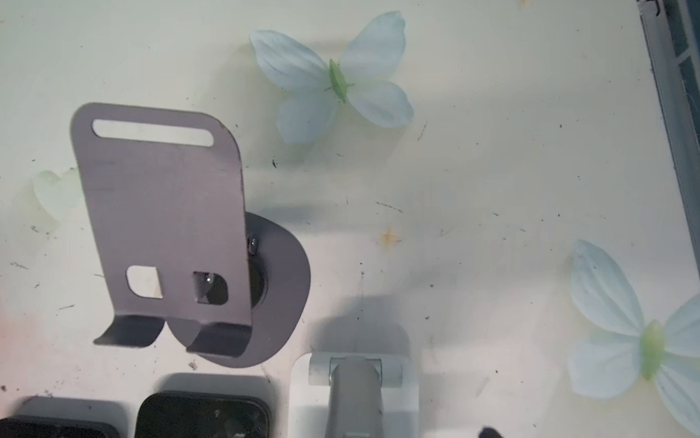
The distance between the lens and the surface at (511, 102) is 24.1 cm.
As far as I can tell, the surface at (653, 369) is 19.6 cm from the camera.
Checking the surface at (686, 46) against the surface at (595, 360), the farther from the camera turns out to be the surface at (686, 46).
From where the picture was taken, the surface at (381, 231) is about 21.6 cm away.
The distance from the camera to the surface at (520, 432) is 18.6 cm.
As far as I can tell, the surface at (388, 183) is 22.4 cm from the camera.
